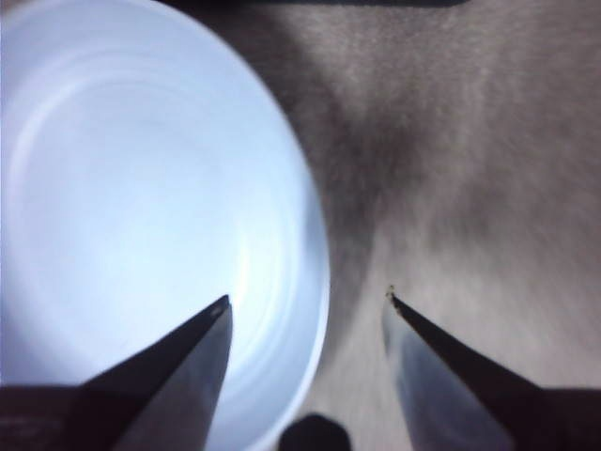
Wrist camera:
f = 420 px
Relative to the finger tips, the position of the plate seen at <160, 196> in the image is higher.
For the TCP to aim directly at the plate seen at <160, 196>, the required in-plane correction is 6.3 cm left and 1.8 cm up.
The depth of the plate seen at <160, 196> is 17.9 cm.
